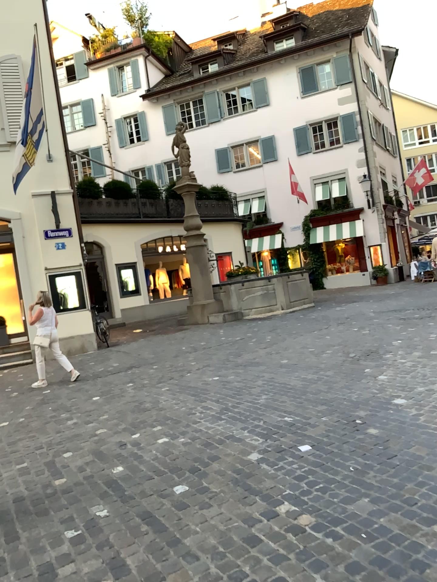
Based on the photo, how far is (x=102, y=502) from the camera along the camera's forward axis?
3.06 m

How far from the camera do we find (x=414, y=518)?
7.97ft

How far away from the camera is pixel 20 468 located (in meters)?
3.85

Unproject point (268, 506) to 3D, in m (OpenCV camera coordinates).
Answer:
(0.29, 1.26, 2.73)

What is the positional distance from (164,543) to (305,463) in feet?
3.66

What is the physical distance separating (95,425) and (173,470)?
5.22 ft

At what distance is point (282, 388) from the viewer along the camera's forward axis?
4973 mm

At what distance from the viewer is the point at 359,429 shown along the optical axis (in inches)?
144

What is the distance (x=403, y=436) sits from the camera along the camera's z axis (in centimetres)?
344

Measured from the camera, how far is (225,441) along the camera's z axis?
381 centimetres

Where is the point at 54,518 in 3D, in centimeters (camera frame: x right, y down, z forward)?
(-99, 142, 295)

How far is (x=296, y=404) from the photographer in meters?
4.43

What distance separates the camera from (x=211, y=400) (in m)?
4.94

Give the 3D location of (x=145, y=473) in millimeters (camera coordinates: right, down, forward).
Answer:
(-507, 1331, 3422)
